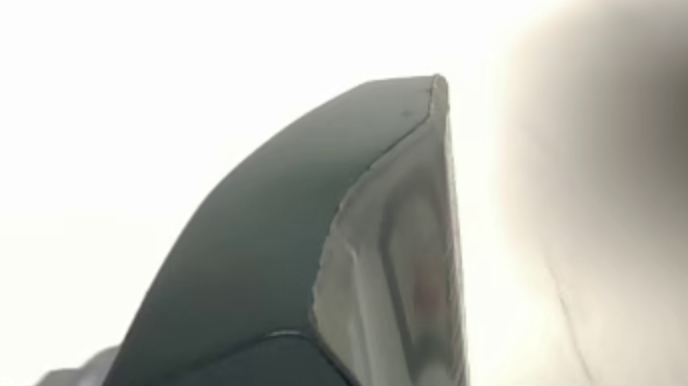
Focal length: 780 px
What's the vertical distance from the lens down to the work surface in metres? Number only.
0.280
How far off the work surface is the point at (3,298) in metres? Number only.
0.000
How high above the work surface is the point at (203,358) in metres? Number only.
0.228
